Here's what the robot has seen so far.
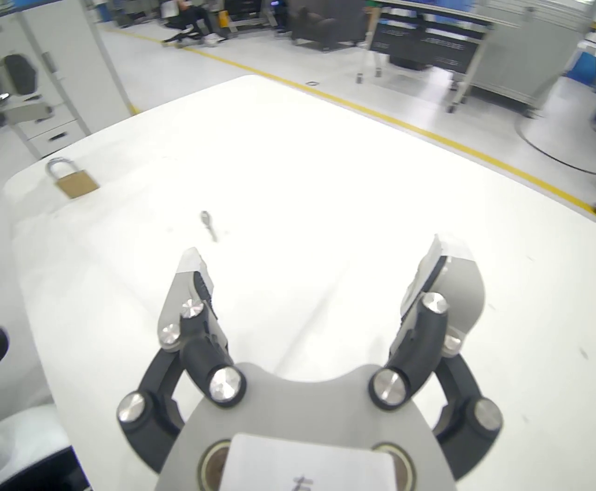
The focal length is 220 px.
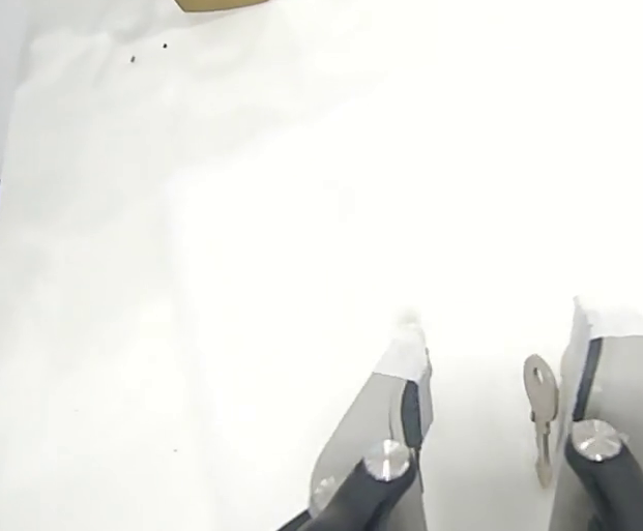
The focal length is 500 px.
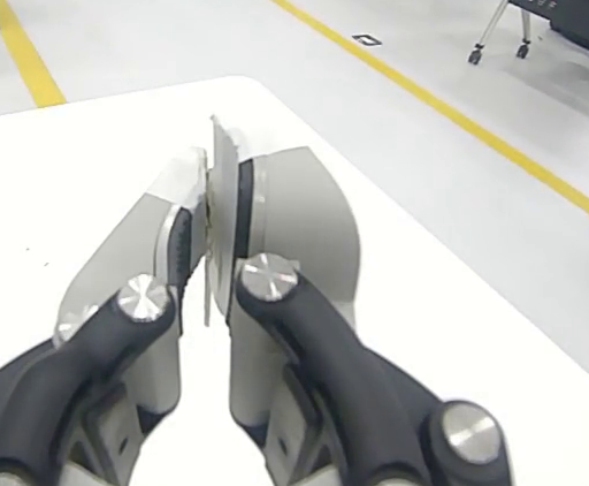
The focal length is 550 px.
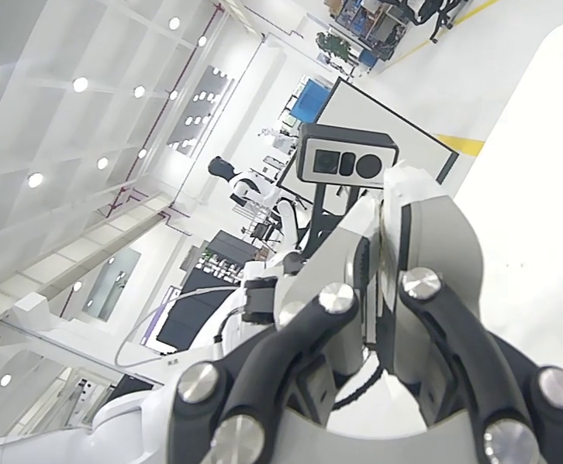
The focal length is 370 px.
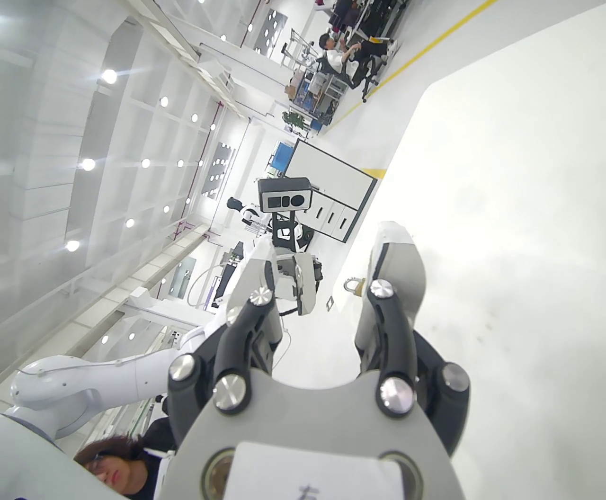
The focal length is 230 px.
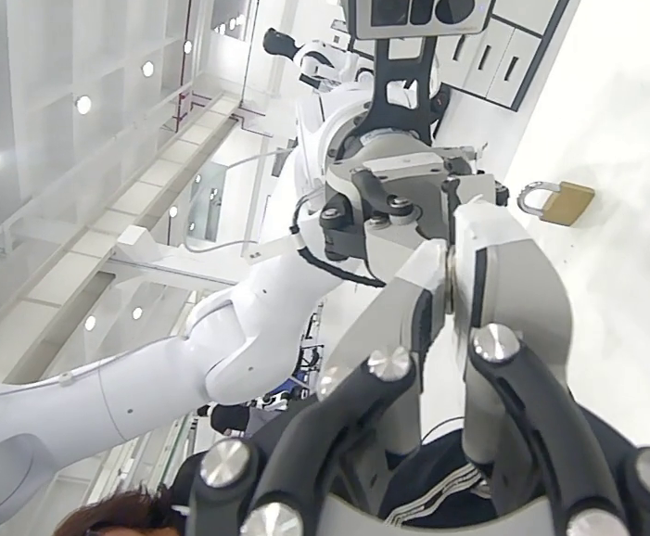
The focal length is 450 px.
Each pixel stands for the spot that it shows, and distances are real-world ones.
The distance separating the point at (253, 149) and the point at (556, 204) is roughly six hundred forty-three centimetres.
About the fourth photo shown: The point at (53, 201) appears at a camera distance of five hundred thirty-seven centimetres.
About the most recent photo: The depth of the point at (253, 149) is six hundred forty-seven centimetres.
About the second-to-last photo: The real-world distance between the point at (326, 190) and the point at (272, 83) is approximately three hundred eighty-two centimetres.
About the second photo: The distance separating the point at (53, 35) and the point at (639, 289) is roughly thirty-one centimetres.
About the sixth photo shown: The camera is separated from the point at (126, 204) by five hundred seventy-two centimetres.
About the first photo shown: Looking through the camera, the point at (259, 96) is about fifty-three centimetres away.
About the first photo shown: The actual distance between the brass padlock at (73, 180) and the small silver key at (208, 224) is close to twenty-four centimetres.
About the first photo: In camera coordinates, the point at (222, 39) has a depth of three hundred fifty-eight centimetres.
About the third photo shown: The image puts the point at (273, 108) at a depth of sixty-seven centimetres.
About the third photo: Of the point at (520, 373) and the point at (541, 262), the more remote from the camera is the point at (541, 262).
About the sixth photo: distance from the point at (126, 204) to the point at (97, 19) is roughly two hundred one centimetres
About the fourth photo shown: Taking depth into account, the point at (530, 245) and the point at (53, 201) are five hundred ninety-five centimetres apart.
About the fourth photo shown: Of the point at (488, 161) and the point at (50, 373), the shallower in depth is the point at (488, 161).
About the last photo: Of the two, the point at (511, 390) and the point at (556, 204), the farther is the point at (556, 204).
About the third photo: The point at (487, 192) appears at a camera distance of one hundred ninety centimetres.
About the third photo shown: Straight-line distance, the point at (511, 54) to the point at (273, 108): two hundred sixty-two centimetres.
